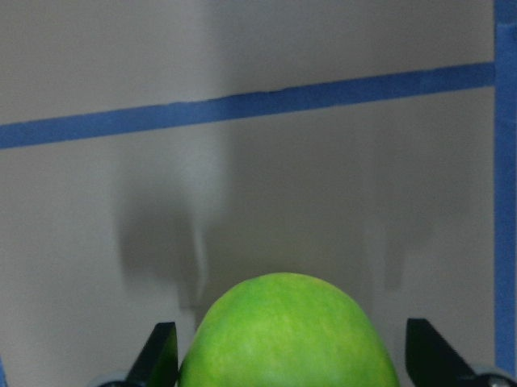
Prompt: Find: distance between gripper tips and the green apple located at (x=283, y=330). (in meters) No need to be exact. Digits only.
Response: 0.03

